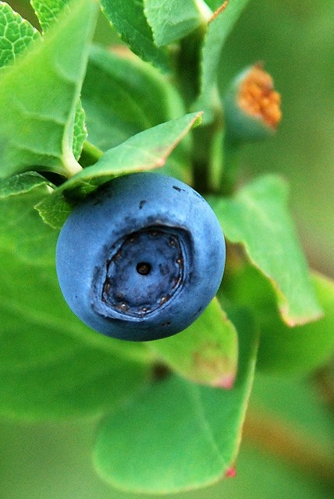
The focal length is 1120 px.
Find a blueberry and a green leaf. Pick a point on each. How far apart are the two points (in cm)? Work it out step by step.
Blueberry: at (140, 257), depth ≈ 4.9 cm
Green leaf: at (177, 431), depth ≈ 6.7 cm
Offset in the image plane ≈ 1.1 cm
Depth offset = 6.7 − 4.9 = 1.8 cm
Distance = √(offset in the image plane² + depth offset²) = √(1.1² + 1.8²) = 2.1 cm
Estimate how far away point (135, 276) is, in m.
0.05
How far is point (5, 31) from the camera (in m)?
0.05
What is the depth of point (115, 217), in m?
0.05
